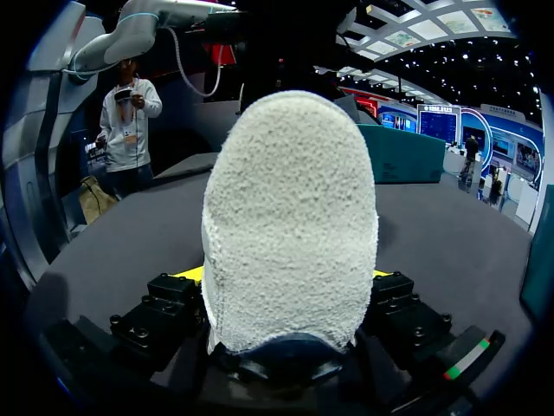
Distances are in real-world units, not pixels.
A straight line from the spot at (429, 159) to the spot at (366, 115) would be 267.2 centimetres long.
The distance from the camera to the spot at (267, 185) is 5.4 centimetres.
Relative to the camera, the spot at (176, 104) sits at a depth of 208.7 centimetres.
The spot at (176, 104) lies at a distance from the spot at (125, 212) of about 261.2 centimetres.
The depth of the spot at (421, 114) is 449.3 centimetres.
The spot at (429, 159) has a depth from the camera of 39.7 centimetres.
